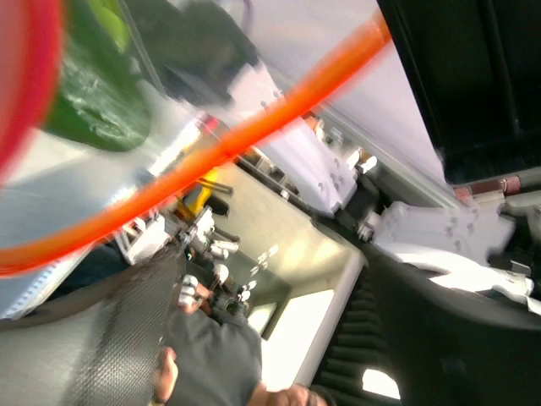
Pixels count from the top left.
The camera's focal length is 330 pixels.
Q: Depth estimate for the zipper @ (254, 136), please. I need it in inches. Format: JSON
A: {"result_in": 6.3}
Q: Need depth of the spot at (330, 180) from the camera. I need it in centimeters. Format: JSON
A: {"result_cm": 37.0}
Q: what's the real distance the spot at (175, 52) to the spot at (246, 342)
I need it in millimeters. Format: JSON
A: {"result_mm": 956}
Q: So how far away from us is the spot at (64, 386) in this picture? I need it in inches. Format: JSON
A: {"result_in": 2.7}
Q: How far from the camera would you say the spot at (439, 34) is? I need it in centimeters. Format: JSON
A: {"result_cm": 8.6}
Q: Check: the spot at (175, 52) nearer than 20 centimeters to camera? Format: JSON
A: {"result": false}
